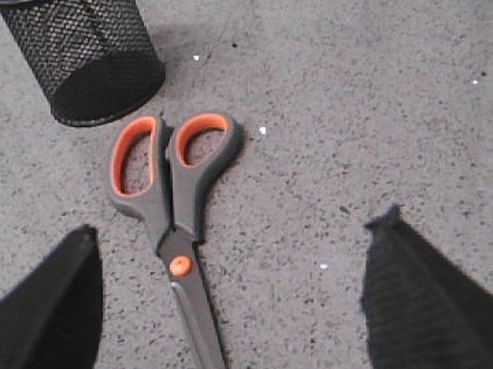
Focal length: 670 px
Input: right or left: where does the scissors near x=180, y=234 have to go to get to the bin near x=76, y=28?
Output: left
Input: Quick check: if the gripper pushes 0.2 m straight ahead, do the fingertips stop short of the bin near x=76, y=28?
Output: yes
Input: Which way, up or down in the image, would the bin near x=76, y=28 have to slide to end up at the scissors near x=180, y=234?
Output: down
